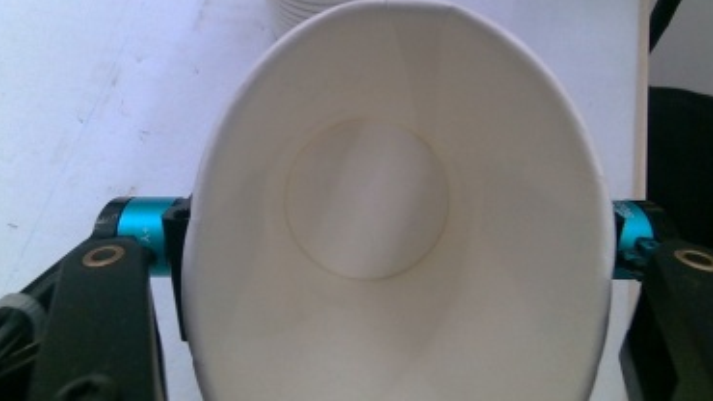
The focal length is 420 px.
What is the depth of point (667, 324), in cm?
6.0
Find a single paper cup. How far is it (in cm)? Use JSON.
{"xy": [388, 228], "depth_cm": 11.6}
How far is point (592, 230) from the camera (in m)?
0.07
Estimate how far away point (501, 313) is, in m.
0.09
